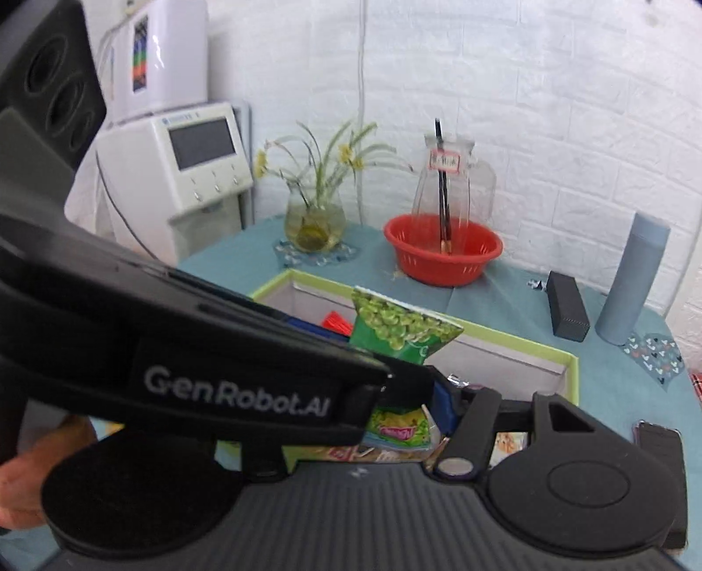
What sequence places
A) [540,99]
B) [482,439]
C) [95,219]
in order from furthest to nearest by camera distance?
[95,219] > [540,99] > [482,439]

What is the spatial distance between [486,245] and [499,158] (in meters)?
0.16

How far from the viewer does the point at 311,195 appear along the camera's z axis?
0.54 metres

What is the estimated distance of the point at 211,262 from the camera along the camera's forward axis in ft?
1.72

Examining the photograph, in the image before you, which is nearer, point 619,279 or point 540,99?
point 619,279

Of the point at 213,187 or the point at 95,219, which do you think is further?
the point at 95,219

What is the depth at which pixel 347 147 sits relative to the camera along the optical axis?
483 millimetres

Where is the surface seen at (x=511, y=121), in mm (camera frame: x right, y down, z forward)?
(257, -288, 458)

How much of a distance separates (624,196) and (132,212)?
1071 mm

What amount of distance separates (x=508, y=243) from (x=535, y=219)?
68 mm

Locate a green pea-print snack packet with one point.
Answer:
[402,330]

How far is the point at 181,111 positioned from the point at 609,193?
0.84 m

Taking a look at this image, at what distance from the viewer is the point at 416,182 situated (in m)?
0.58

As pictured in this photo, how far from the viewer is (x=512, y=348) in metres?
0.25

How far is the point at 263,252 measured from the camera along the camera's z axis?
557 mm

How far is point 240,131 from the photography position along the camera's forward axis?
2.226ft

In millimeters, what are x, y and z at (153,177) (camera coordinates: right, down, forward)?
(-432, -240, 557)

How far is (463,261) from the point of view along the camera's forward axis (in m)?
0.44
